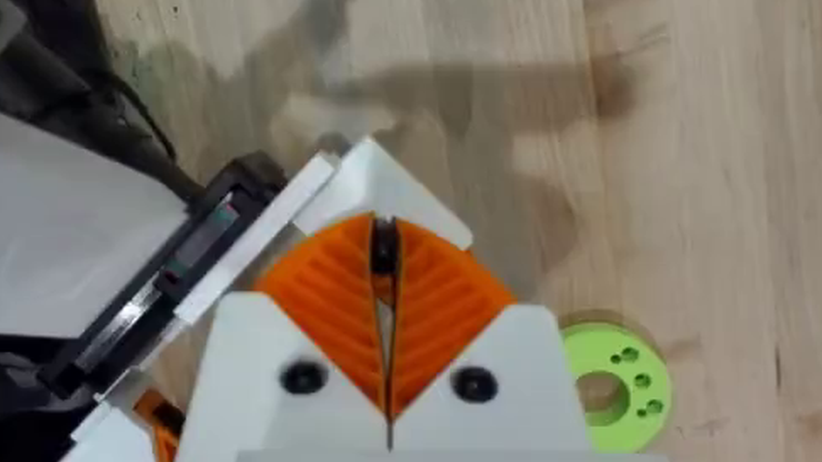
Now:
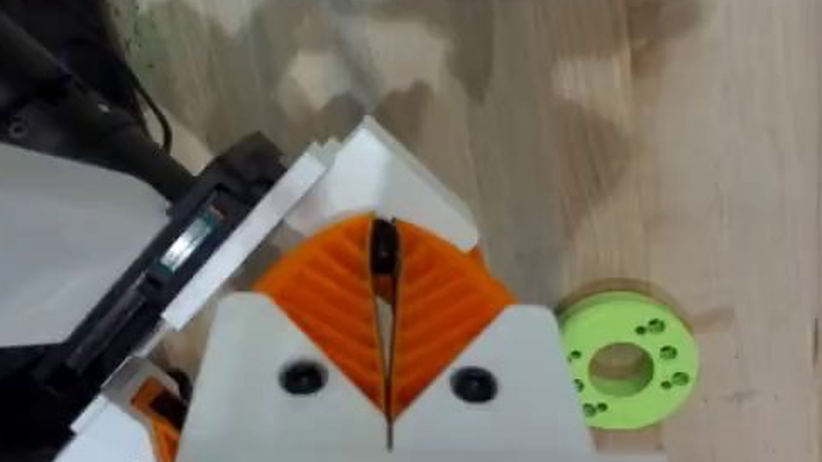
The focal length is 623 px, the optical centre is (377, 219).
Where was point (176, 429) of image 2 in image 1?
[176, 434]
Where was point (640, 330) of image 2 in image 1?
[615, 359]
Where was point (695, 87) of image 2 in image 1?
[655, 129]
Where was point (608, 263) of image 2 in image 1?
[582, 295]
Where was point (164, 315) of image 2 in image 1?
[177, 312]
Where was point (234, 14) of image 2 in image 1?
[229, 59]
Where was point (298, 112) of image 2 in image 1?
[288, 145]
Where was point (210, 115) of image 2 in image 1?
[202, 150]
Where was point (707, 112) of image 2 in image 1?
[667, 152]
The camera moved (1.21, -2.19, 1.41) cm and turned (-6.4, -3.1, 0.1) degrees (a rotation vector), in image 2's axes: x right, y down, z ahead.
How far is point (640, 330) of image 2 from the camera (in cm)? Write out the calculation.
In image 1: (615, 359)
Lens distortion: small
Corrected for the turn = (615, 359) rotated by (6.4, 3.1, -0.1) degrees = (650, 289)
Shift in y = 289 - 330 = -41 px
Pixels from centre = 289 - 219 = 70 px
Depth = (focal length × move down - pixels from centre × move ahead) / shift = (623 × (-2.19) - 70 × 1.41) / (-41) = (-1364.37 - 98.7) / (-41) = -1463.07 / (-41) = 35.7 cm
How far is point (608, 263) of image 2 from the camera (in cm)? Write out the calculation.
In image 1: (582, 295)
Lens distortion: small
Corrected for the turn = (582, 295) rotated by (6.4, 3.1, -0.1) degrees = (618, 225)
Shift in y = 225 - 263 = -38 px
Pixels from centre = 225 - 219 = 6 px
Depth = (focal length × move down - pixels from centre × move ahead) / shift = (623 × (-2.19) - 6 × 1.41) / (-38) = (-1364.37 - 8.46) / (-38) = -1372.83 / (-38) = 36.1 cm
